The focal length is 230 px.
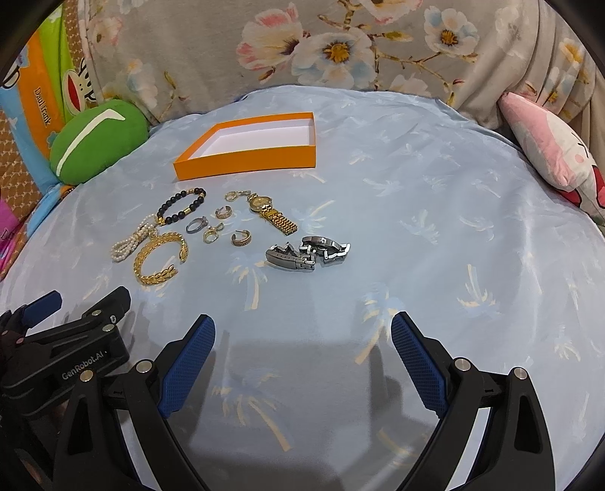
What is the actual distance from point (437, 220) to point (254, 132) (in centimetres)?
38.5

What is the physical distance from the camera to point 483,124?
0.455 metres

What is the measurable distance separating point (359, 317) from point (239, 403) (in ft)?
0.300

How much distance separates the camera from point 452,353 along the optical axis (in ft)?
0.390

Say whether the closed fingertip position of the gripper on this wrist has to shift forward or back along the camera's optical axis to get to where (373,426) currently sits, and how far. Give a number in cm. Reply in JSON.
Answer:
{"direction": "back", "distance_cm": 3.3}

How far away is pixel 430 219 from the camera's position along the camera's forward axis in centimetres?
21.0

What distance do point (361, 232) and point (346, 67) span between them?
538 millimetres

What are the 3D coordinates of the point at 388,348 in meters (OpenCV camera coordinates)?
(0.051, 0.057, 0.128)

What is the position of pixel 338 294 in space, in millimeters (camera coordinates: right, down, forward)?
(24, 28, 159)

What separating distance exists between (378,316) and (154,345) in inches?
6.19

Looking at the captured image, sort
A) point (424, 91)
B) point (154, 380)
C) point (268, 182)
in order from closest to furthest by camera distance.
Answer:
point (154, 380) < point (268, 182) < point (424, 91)

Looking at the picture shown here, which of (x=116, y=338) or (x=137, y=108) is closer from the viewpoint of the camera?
(x=116, y=338)

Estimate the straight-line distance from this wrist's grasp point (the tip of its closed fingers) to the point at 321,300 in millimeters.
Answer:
30

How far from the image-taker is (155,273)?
180 mm

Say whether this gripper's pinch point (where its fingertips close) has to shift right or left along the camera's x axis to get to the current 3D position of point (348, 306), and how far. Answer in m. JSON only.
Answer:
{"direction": "right", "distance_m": 0.029}

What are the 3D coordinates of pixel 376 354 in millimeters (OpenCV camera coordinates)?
(43, 60, 127)

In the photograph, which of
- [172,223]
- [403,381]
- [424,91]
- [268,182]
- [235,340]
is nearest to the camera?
[403,381]

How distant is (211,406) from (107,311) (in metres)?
0.084

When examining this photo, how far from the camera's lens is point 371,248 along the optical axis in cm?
18.7

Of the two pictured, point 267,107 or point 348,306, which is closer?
point 348,306

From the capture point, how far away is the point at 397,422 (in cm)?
9.6

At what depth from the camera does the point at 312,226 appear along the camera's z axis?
21.0 centimetres

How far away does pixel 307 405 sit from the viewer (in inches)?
4.26

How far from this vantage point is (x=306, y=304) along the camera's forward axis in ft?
0.510

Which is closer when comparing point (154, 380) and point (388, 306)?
point (154, 380)

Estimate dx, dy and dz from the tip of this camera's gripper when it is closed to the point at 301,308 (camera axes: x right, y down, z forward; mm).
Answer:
(-3, 0, 24)

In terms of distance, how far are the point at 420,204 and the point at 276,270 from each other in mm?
169
